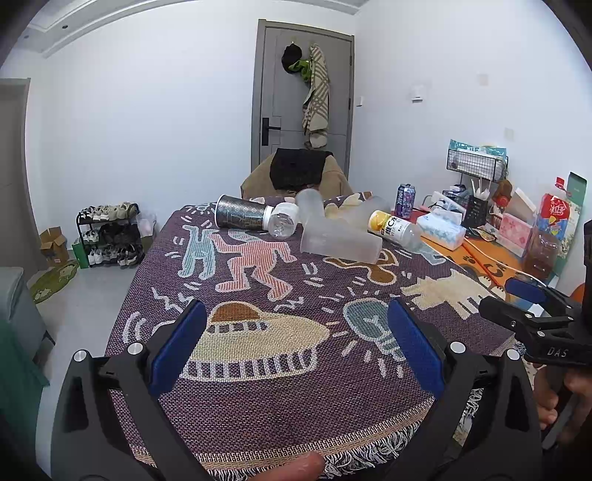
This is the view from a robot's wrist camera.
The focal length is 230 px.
**An arm moving in from the image's left side grabs the first object it reaches horizontally. Which is it, the white lid at <268, 207> or the plastic bottle at <395, 229>? Format: JSON**
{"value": "the white lid"}

**For someone standing opposite the camera and facing it, is the white lid at <268, 207> to their right or left of the plastic bottle at <395, 229>? Format: JSON**
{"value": "right"}

